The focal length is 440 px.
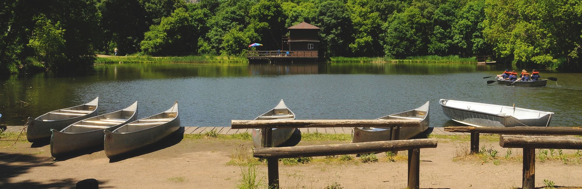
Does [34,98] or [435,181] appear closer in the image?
[435,181]

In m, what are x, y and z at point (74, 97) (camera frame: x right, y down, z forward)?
(-12.49, 0.16, 25.42)

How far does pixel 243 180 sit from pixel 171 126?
6731 mm

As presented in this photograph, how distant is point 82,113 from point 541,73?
43481 mm

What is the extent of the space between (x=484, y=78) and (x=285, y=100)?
2028cm

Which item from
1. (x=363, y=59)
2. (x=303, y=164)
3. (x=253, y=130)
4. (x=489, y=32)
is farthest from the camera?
(x=363, y=59)

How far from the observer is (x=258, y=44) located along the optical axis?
70.4 metres

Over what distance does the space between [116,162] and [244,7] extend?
71988mm

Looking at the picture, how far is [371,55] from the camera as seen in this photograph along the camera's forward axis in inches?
3073

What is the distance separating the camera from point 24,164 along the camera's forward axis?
31.4 ft

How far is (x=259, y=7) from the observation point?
74.2 meters

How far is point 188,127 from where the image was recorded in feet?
48.8

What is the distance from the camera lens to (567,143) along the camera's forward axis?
6.26 metres

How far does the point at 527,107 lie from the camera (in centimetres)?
2128

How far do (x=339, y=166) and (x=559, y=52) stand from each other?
4378cm

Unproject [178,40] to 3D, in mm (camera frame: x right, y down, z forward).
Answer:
(-19561, -9374, 76938)

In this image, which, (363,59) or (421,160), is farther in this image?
(363,59)

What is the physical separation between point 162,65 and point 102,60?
12964 mm

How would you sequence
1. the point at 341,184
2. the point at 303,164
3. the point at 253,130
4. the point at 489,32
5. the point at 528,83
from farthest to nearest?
the point at 489,32
the point at 528,83
the point at 253,130
the point at 303,164
the point at 341,184

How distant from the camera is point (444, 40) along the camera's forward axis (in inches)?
2862

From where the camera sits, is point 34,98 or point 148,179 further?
point 34,98

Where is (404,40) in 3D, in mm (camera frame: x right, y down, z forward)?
(18592, -8866, 72375)

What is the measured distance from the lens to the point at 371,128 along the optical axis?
12.2m
